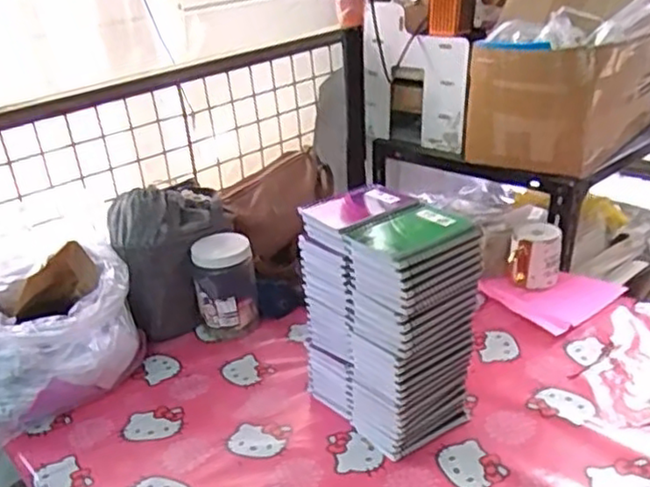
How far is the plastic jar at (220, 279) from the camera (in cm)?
114.0
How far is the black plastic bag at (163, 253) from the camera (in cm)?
114.9
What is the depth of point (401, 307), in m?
0.804
